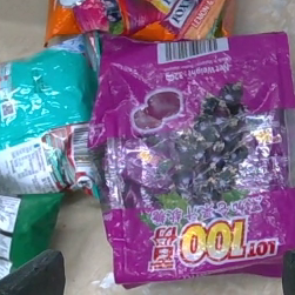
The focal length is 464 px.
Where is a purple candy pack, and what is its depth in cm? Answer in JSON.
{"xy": [198, 156], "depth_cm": 29.9}
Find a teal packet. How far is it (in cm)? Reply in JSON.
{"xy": [9, 98], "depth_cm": 34.2}
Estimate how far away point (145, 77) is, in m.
0.305
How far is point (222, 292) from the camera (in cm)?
34.1
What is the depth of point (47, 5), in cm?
38.6
